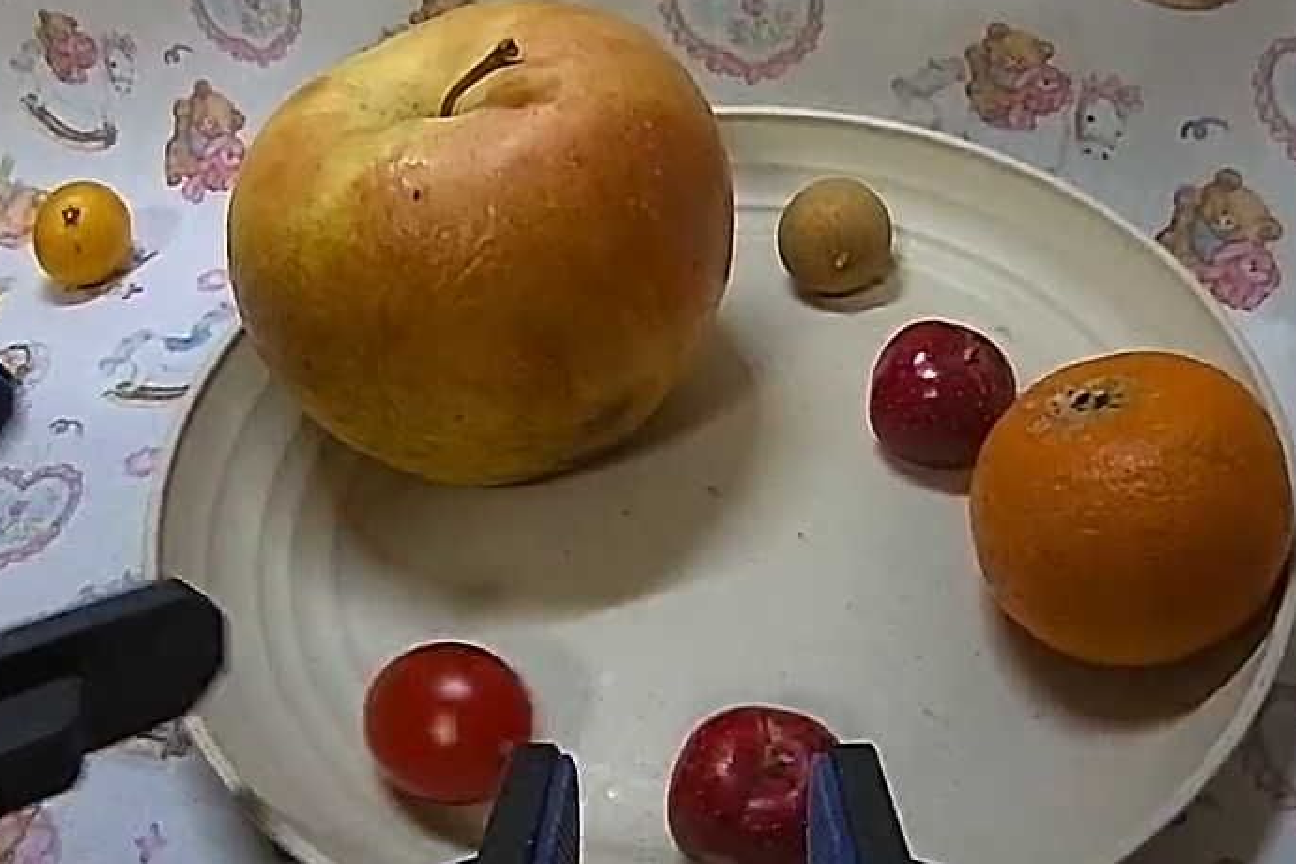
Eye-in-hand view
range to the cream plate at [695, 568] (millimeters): 191
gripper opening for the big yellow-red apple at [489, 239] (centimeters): 8.0
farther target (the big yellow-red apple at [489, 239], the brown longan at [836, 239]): brown longan
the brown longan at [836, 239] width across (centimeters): 2.4
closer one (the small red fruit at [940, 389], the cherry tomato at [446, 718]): cherry tomato
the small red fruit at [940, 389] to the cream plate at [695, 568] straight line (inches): 2.0
